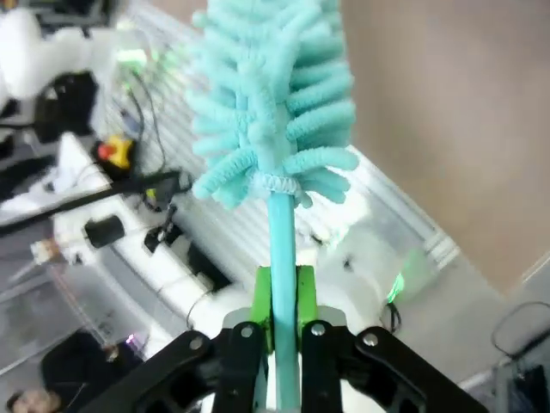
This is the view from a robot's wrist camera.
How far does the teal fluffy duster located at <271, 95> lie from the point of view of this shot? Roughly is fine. 101 millimeters or so.
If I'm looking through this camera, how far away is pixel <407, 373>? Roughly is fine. About 77 millimeters.
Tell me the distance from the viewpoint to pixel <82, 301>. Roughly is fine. It's roughly 797 millimeters from the lens.
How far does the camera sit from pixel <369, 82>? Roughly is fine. 376 millimeters, roughly.
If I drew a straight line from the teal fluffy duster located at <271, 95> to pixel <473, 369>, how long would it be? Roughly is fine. I'd say 1770 millimeters.
